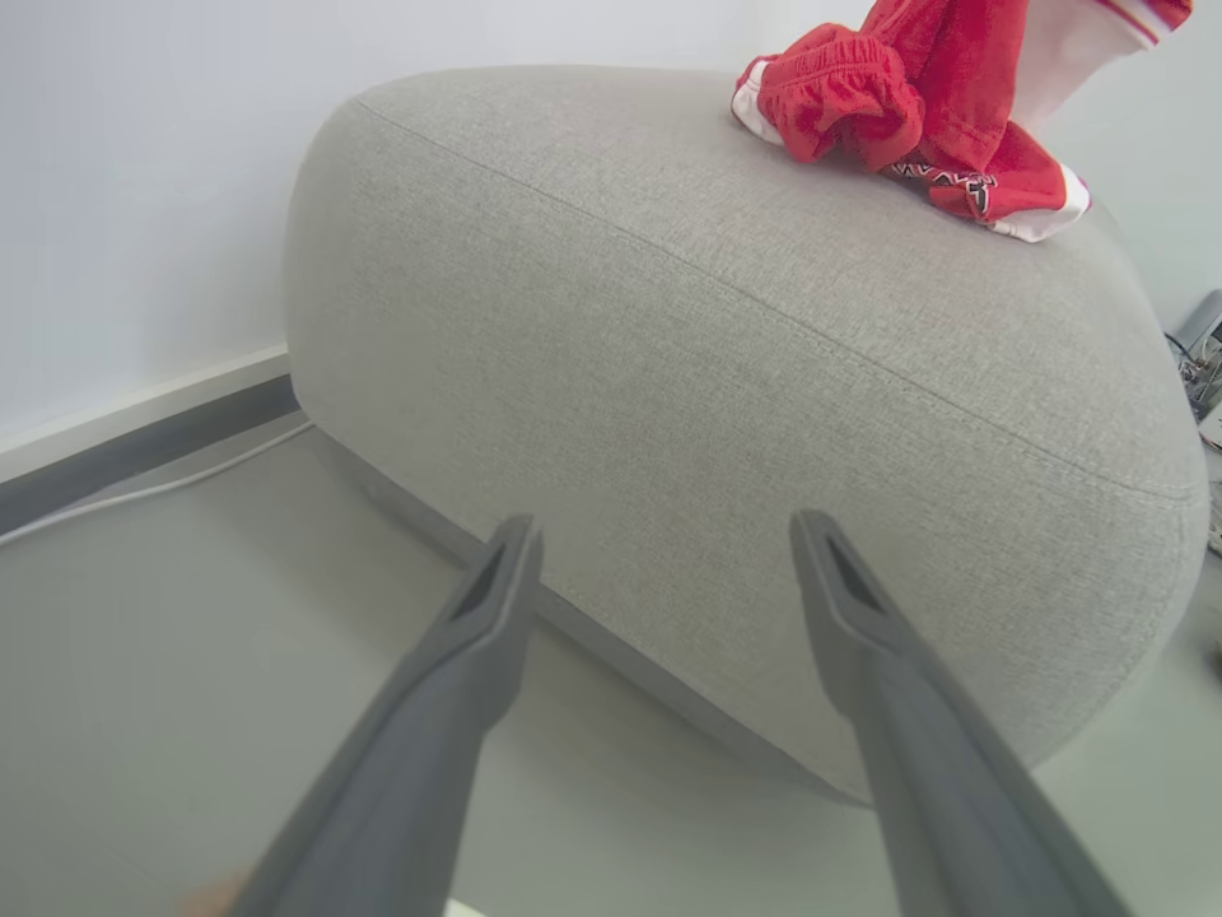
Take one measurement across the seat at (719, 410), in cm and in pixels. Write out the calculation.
Real size ≈ 51.7 cm
Opposite edges: (286, 240), (1190, 596)
Apparent size = √((1190 - 286)² + (596 - 240)²) = 972 px
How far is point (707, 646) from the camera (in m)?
0.34
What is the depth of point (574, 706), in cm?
46.7
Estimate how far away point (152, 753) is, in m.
0.35
